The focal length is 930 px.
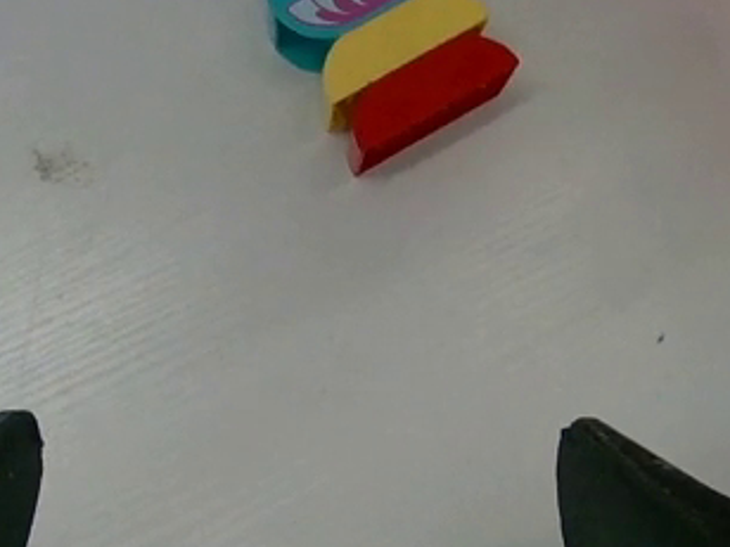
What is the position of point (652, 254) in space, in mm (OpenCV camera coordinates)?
(105, -7, 344)

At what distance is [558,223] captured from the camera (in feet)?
1.126

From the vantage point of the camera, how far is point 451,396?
1.079 ft

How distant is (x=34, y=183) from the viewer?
1.078 ft

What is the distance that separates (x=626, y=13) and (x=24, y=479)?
297 millimetres

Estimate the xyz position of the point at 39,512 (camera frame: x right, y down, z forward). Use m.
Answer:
(-0.112, 0.082, 0.309)

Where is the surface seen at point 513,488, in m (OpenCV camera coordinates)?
(0.052, 0.076, 0.325)

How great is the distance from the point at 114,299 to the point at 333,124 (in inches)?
3.88

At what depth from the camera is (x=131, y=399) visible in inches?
12.55

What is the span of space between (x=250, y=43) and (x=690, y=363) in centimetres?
19.9

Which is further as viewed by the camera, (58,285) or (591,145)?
(591,145)

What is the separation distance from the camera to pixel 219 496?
1.036 ft

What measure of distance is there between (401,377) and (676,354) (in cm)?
10.1

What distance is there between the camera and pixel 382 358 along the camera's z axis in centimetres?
32.9

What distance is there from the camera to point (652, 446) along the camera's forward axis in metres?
0.332

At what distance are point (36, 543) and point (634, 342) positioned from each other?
8.75 inches

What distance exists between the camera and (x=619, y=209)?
0.346 meters

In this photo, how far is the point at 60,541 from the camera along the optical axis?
0.308m

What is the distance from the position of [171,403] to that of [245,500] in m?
0.042

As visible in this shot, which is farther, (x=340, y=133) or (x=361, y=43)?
(x=340, y=133)
